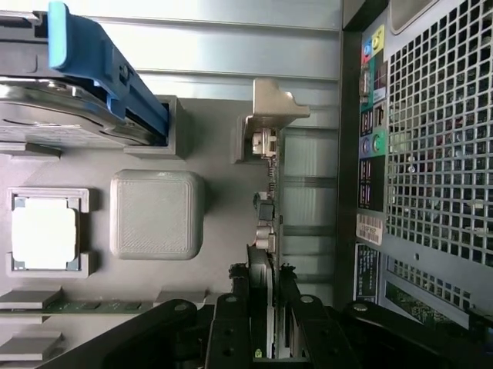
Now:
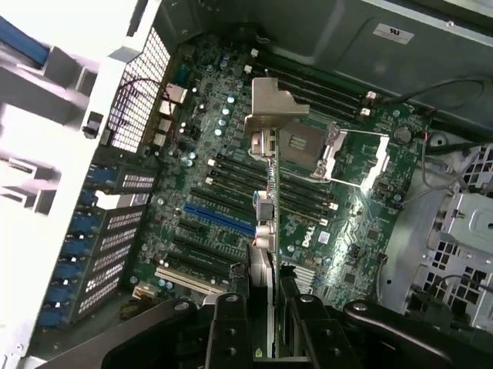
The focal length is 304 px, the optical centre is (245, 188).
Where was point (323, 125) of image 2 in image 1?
out of view
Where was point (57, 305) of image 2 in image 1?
out of view
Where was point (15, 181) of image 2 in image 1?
hidden
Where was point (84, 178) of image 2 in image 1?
out of view
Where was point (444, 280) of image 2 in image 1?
out of view
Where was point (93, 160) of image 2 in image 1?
out of view
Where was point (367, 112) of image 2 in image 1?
out of view
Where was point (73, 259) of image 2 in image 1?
out of view
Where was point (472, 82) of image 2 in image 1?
out of view
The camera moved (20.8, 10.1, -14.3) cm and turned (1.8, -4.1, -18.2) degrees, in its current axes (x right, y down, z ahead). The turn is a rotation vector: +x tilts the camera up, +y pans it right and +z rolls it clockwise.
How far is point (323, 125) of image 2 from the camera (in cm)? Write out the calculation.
Same point in image 1: out of view, so can't triangulate
Depth by eye ≈ 36.2 cm
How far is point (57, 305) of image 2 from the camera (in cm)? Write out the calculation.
Same point in image 1: out of view, so can't triangulate
Depth by eye ≈ 25.3 cm
